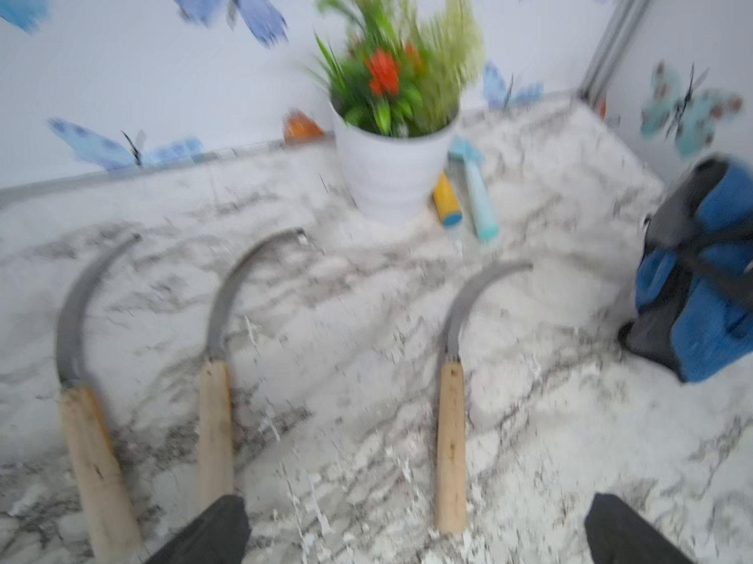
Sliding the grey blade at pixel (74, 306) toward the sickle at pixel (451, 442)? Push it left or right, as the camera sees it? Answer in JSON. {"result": "right"}
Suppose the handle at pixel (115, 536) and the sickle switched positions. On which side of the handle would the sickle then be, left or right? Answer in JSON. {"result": "left"}
